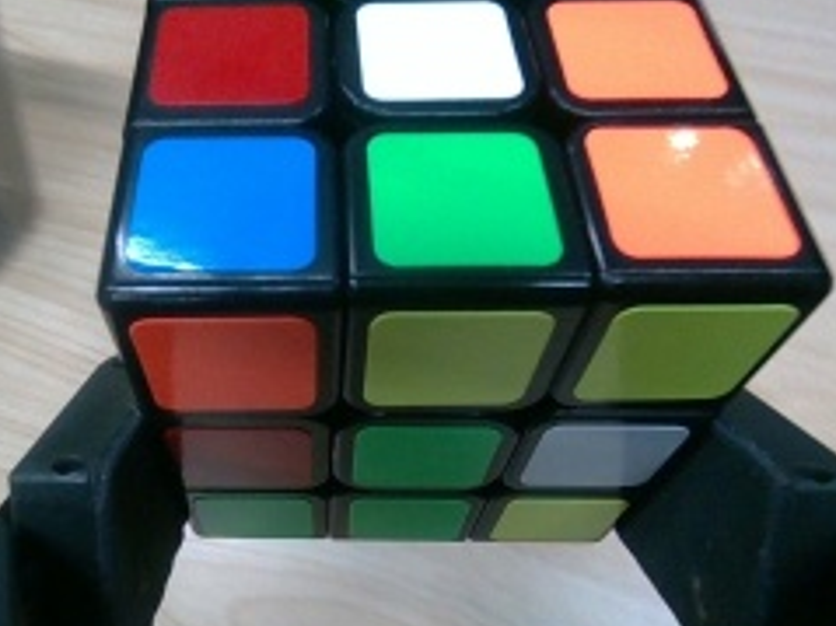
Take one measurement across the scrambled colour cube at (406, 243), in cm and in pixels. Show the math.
True size: about 5.6 cm
Edge pixels: (110, 243), (813, 243)
Size in the image = 813 - 110 = 703 px
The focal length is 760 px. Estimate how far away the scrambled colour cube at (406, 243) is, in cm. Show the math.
Depth = focal length * true size / size in the image = 760 * 5.6 / 703 = 6.1 cm
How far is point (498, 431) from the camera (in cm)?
7.7
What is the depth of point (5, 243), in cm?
28.6
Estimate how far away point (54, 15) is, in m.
0.39
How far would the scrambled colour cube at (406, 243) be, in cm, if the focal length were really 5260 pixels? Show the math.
Depth = focal length * true size / size in the image = 5260 * 5.6 / 703 = 41.9 cm
